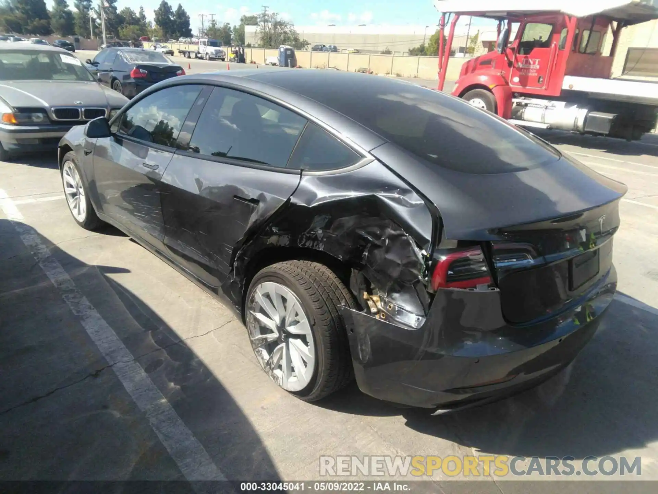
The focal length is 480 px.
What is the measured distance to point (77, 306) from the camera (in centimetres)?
354

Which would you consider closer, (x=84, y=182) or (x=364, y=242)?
(x=364, y=242)

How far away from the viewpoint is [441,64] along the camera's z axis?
13484 mm

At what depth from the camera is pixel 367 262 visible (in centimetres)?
224

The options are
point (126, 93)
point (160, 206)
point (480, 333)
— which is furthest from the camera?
point (126, 93)

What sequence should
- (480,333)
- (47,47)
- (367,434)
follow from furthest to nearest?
(47,47), (367,434), (480,333)

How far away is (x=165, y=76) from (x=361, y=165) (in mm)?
13283

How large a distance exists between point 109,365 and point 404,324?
6.18ft

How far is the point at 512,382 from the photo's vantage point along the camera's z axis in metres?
2.17

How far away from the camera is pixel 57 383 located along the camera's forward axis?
9.07 ft

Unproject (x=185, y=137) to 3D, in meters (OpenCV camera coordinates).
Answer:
(-0.98, -0.75, 3.31)

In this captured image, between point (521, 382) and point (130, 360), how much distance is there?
2.24 metres

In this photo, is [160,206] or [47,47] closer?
[160,206]

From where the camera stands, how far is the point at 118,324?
11.0ft

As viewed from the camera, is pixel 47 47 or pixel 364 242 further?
pixel 47 47

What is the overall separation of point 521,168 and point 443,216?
0.74 meters

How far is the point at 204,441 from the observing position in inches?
94.8

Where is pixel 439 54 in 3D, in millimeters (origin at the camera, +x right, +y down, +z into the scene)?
(2956, -5172, 12977)

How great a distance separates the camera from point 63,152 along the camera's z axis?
5.11m

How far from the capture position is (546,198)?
224cm

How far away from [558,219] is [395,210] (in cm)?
72

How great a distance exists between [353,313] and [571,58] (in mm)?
10940

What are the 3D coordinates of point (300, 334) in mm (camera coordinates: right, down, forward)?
(-149, 465, 2557)
